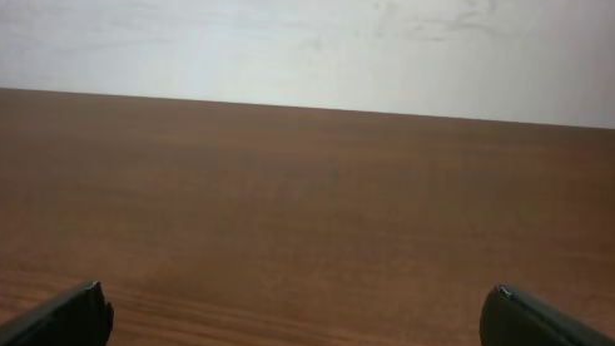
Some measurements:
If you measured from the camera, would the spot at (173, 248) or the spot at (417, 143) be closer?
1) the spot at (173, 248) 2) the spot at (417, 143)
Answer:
1) the spot at (173, 248)
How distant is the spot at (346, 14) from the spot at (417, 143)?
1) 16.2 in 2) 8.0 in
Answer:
2) 8.0 in
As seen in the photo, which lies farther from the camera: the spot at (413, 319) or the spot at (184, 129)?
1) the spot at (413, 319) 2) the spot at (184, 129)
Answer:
2) the spot at (184, 129)
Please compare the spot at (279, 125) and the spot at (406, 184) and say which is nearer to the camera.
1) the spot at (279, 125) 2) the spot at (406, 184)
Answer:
2) the spot at (406, 184)
